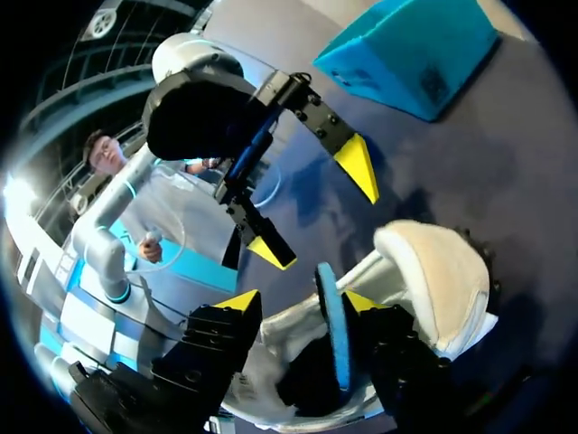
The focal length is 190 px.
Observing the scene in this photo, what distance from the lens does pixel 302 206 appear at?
0.40m

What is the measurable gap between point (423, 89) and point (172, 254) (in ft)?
8.55

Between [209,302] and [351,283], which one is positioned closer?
[351,283]

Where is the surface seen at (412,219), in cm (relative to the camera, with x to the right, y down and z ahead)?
(11.7, -0.3, 17.8)

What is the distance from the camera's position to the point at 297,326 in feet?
0.39

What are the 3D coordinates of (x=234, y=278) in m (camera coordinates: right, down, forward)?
(-0.945, 0.778, 2.475)

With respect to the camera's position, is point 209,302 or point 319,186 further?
point 209,302

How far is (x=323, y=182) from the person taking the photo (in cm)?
37.0

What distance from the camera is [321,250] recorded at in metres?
0.29

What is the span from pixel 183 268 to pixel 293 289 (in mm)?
2348

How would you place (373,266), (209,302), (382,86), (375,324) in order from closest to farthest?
(375,324)
(373,266)
(382,86)
(209,302)

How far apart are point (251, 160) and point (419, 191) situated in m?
0.18

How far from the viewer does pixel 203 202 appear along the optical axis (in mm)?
757

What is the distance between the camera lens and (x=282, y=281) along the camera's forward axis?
35.0 centimetres

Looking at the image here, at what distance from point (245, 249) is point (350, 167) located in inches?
23.33

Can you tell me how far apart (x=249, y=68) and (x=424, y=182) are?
1805 millimetres

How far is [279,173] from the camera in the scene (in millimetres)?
676

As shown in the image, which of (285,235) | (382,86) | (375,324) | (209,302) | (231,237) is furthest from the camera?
(209,302)

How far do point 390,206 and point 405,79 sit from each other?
160 millimetres

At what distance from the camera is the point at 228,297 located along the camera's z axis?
2314 millimetres

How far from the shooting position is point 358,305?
3.49 inches

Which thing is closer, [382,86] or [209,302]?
[382,86]

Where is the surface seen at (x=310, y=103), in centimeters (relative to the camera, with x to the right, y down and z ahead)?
(0.6, -8.0, 11.0)
